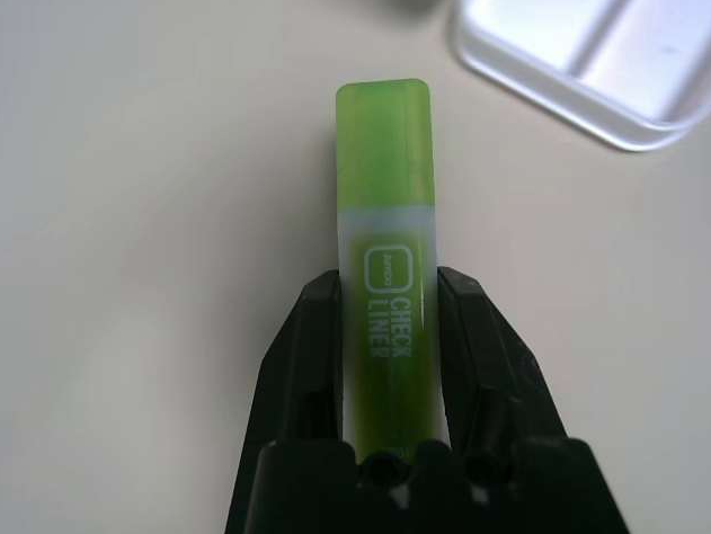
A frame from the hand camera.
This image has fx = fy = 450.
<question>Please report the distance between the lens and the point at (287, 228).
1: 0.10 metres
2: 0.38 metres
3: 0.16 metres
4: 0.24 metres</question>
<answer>3</answer>
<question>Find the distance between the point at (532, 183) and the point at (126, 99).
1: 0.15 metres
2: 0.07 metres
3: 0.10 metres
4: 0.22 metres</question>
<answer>1</answer>
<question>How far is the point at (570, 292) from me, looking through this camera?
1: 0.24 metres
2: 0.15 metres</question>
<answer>2</answer>
